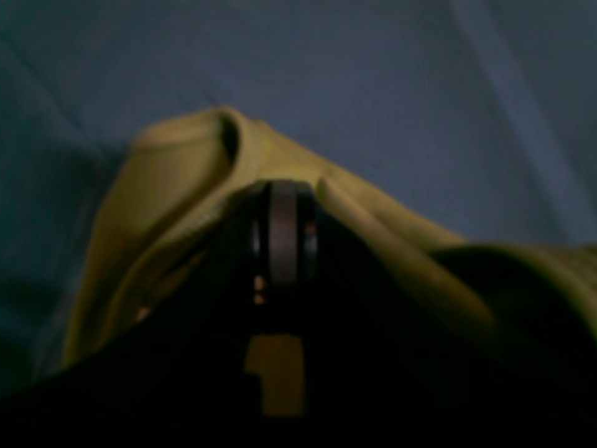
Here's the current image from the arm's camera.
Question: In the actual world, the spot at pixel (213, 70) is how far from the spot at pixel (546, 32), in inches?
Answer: Approximately 5.5 inches.

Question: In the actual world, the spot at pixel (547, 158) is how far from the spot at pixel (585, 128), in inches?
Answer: Approximately 0.6 inches.

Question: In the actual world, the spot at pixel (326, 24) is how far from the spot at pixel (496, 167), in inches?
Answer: Approximately 3.7 inches.

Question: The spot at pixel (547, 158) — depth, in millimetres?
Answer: Approximately 110 millimetres.

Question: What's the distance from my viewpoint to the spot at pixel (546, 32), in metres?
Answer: Approximately 0.118 metres.

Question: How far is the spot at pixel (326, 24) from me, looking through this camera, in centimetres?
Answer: Approximately 15.1 centimetres.

